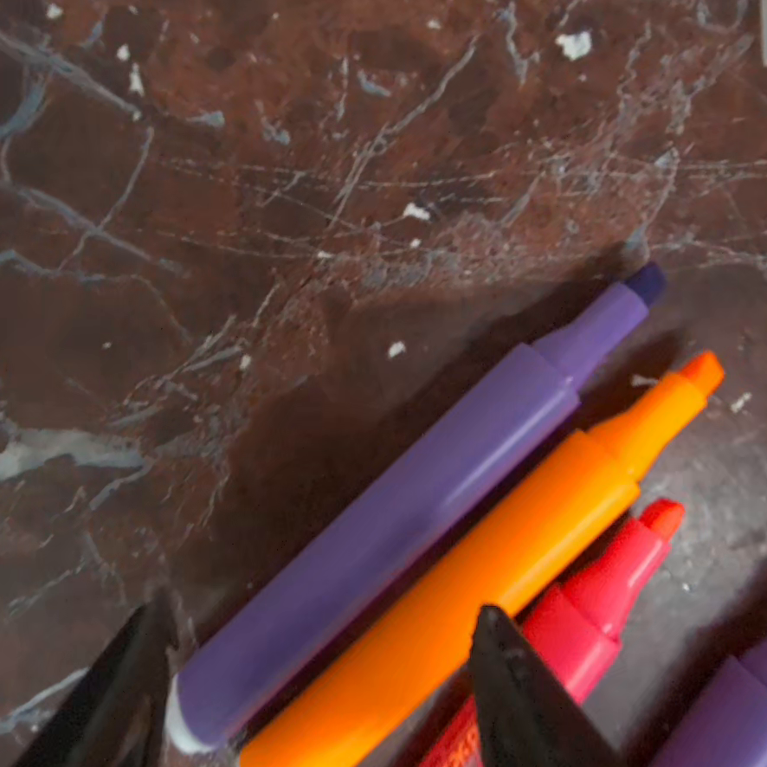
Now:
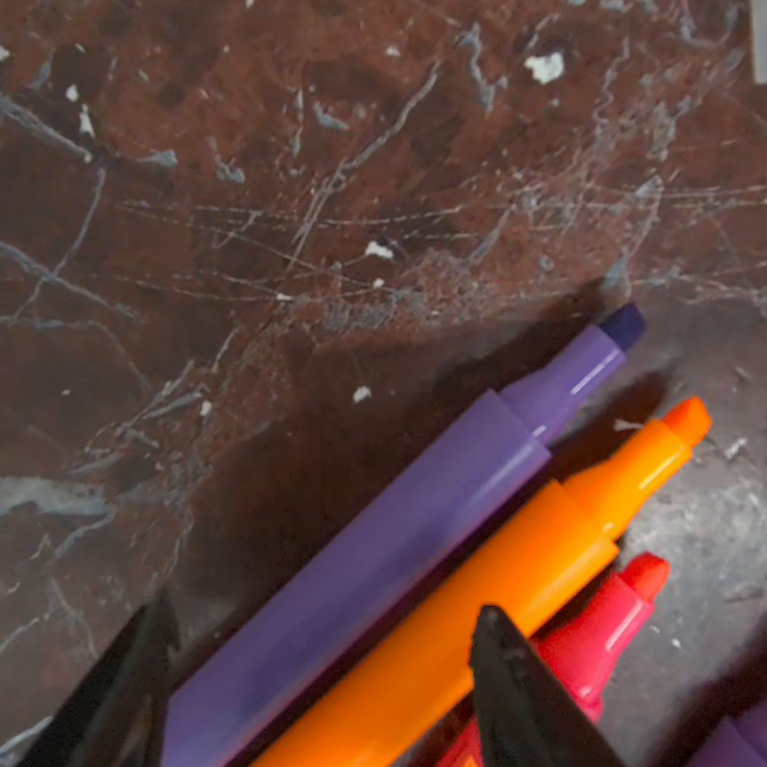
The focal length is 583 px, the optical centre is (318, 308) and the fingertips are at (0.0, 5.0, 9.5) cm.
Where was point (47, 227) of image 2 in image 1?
[93, 182]
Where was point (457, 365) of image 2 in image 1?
[488, 322]
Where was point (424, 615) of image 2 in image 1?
[454, 561]
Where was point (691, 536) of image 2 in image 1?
[700, 485]
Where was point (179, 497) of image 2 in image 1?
[216, 449]
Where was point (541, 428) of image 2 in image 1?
[570, 377]
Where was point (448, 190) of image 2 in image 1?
[483, 157]
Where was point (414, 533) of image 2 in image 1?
[445, 480]
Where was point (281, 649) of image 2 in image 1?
[316, 594]
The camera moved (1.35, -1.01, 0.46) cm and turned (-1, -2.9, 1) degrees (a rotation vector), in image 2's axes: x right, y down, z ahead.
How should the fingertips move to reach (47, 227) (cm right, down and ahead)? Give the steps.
Same point in image 1: (93, 182)
Lens distortion: small
Without the rotation = (93, 182) rotated by (1, 2.9, -1) degrees = (123, 177)
Parallax in x = 123 − 47 = 76 px
Pixels from centre = 123 − 318 = -195 px
Depth = (focal length × move right − pixels from centre × move ahead) / parallax = (583 × 1.35 − (-195) × 0.46) / 76 = (787.05 − (-89.7)) / 76 = 876.75 / 76 = 11.5 cm
Right of the camera = (x − centre x) × depth / focal length = (47 − 318) × 11.5 / 583 = -5.3 cm
Down from the camera = (y − centre y) × depth / focal length = (227 − 308) × 11.5 / 583 = -1.6 cm
From the fingertips = (right, down, depth) − fingertips = (-5.3, -1.6, 11.5) − (0.0, 5.0, 9.5) = (-5.3, -6.6, 2.0) cm
Would closing now pinch that exact spot? no
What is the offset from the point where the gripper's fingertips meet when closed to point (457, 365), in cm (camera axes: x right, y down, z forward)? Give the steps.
Same point in image 1: (488, 322)
Lens distortion: small
Without the rotation = (488, 322) rotated by (1, 2.9, -1) degrees = (521, 309)
Parallax in x = 521 − 457 = 64 px
Pixels from centre = 521 − 318 = 203 px
Depth = (focal length × move right − pixels from centre × move ahead) / parallax = (583 × 1.35 − 203 × 0.46) / 64 = (787.05 − 93.38) / 64 = 693.67 / 64 = 10.8 cm
Right of the camera = (x − centre x) × depth / focal length = (457 − 318) × 10.8 / 583 = 2.6 cm
Down from the camera = (y − centre y) × depth / focal length = (365 − 308) × 10.8 / 583 = 1.1 cm
From the fingertips = (right, down, depth) − fingertips = (2.6, 1.1, 10.8) − (0.0, 5.0, 9.5) = (2.6, -3.9, 1.3) cm
Would closing now pinch that exact spot? no
